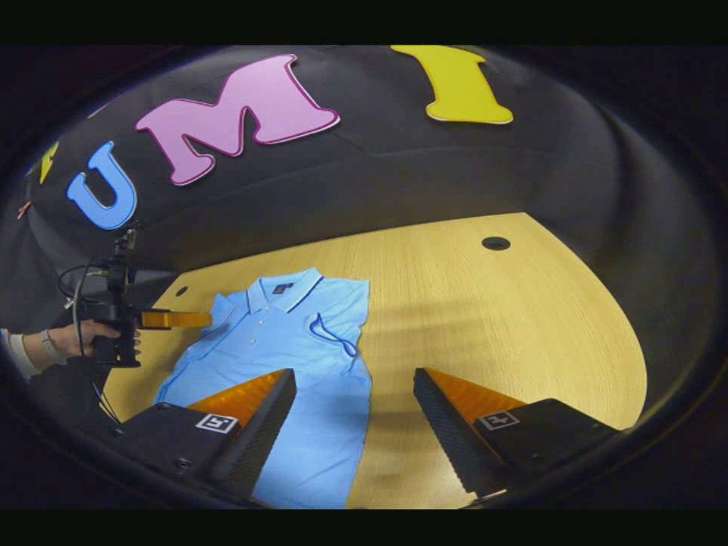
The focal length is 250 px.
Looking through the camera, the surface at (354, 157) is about 420 mm away.
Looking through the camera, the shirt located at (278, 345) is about 375 mm away.
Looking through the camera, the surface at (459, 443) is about 72 mm away.
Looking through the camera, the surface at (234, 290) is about 566 mm away.
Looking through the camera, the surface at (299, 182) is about 463 mm away.
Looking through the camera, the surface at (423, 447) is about 198 mm away.
